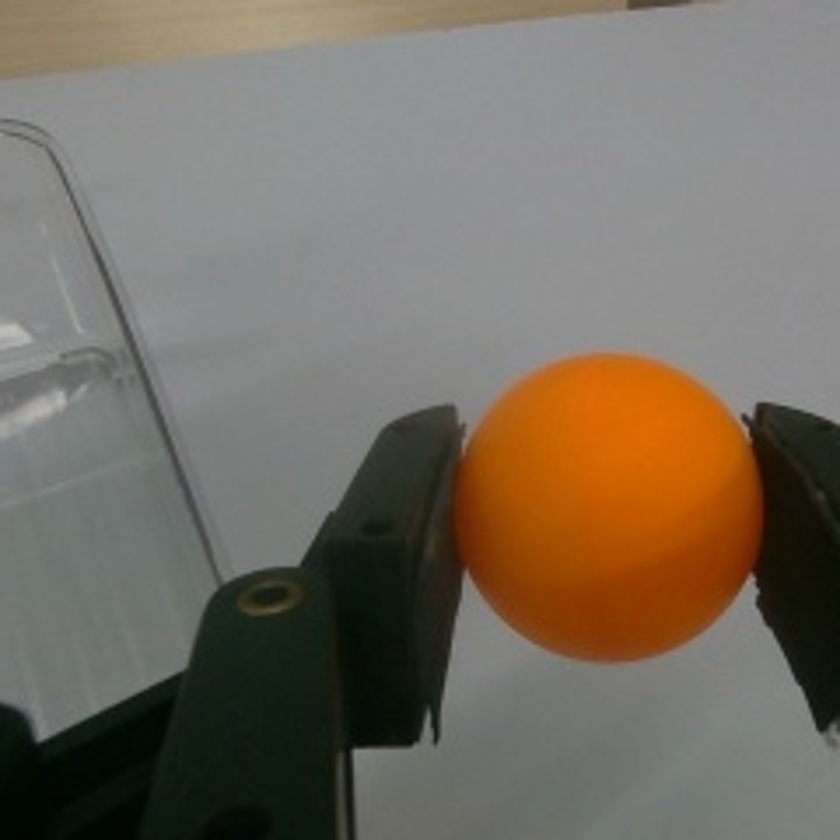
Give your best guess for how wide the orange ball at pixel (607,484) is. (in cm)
3.4 cm.

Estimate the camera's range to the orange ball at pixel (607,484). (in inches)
3.0 in.

